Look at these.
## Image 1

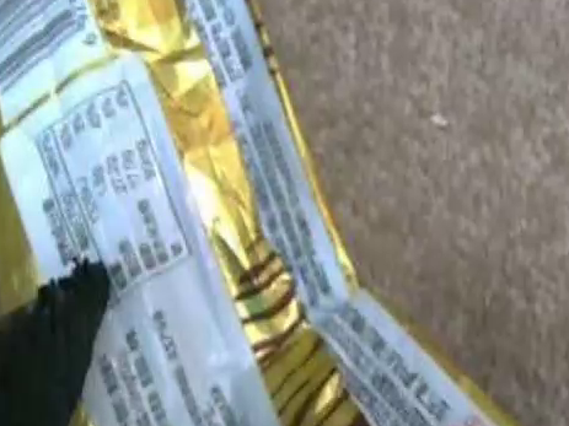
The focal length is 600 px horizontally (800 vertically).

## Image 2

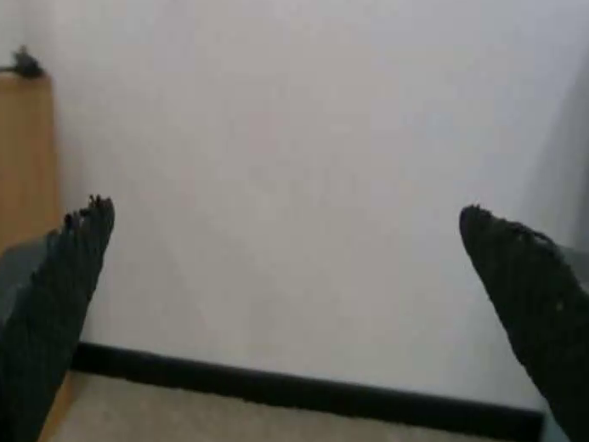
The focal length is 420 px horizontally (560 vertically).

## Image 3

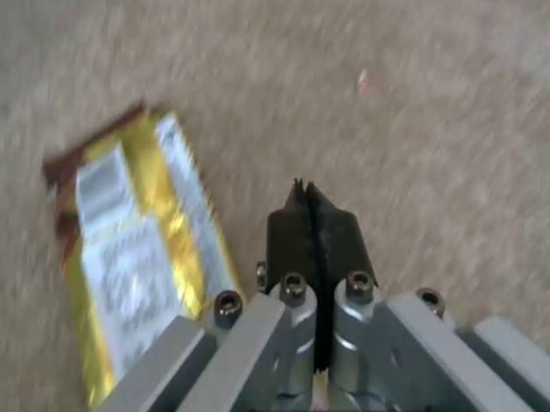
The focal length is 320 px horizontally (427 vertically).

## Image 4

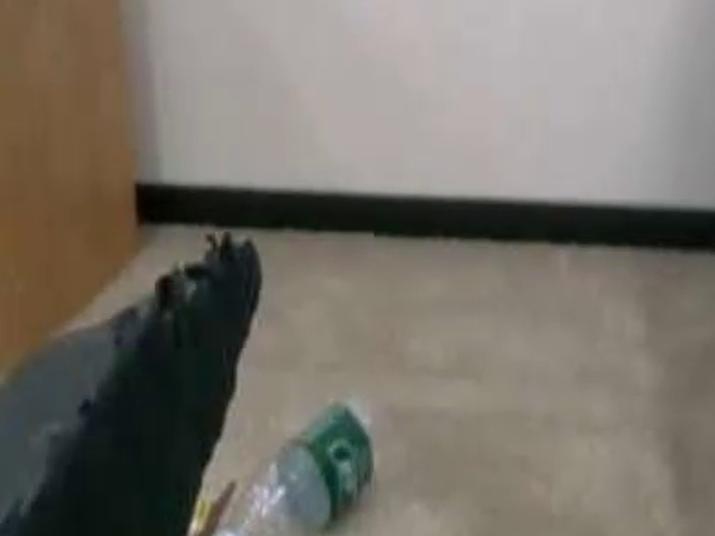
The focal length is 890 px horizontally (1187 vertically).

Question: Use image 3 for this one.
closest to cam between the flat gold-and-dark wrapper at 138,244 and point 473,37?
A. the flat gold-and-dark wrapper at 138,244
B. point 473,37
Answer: A.

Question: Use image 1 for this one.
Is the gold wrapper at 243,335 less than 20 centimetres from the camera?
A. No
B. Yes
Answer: B.

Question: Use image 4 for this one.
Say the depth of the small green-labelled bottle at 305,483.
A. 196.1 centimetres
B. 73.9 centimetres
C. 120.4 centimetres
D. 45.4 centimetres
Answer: B.

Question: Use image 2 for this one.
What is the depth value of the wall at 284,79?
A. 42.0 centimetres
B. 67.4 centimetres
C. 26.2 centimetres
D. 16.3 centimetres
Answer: B.

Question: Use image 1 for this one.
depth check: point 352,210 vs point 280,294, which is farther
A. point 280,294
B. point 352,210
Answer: B.

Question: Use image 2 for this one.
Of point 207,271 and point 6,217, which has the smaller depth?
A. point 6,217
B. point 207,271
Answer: A.

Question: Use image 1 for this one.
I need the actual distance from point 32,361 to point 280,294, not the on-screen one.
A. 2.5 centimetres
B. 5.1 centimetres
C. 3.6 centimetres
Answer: B.

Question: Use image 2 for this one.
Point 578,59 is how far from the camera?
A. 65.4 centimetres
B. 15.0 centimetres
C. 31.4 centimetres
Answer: A.

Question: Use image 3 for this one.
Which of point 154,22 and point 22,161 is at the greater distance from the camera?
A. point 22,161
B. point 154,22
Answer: B.

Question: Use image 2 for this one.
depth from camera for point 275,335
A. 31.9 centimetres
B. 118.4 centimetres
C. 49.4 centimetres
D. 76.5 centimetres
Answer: D.

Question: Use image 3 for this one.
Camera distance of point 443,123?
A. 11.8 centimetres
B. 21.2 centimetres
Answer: B.

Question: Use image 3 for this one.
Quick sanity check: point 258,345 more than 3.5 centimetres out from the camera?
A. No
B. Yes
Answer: B.

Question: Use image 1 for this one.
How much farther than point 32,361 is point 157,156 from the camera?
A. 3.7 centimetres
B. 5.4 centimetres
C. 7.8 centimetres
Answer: A.

